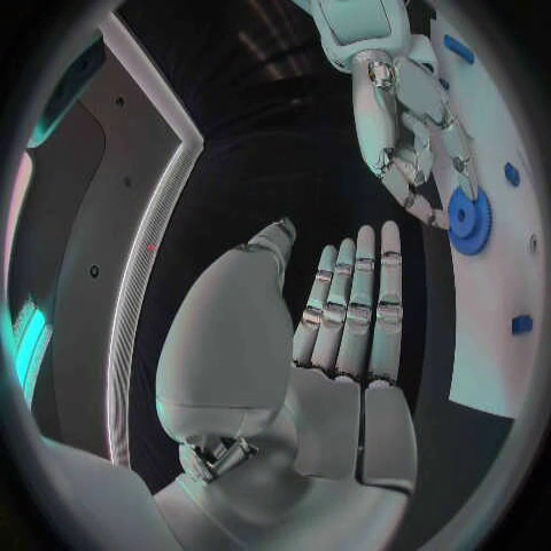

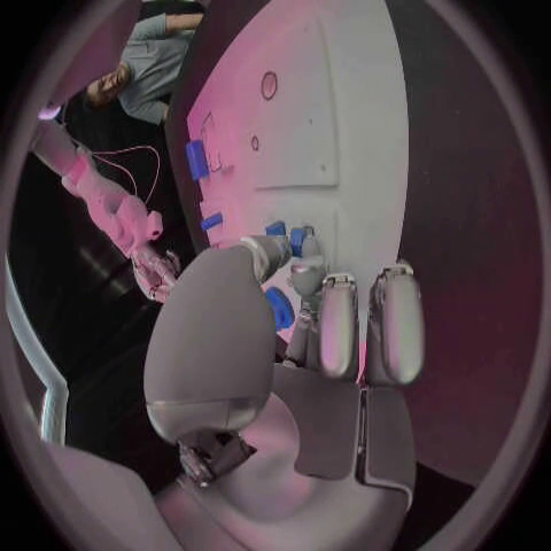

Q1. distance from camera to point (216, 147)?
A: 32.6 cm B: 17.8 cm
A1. B

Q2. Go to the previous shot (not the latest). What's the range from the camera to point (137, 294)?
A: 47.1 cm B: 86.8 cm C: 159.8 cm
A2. B

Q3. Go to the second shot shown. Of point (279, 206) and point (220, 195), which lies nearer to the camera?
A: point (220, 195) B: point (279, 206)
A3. B

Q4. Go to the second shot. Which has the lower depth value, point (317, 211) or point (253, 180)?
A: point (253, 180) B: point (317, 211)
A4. B

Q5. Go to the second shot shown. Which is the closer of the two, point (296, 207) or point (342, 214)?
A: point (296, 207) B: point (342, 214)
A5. B

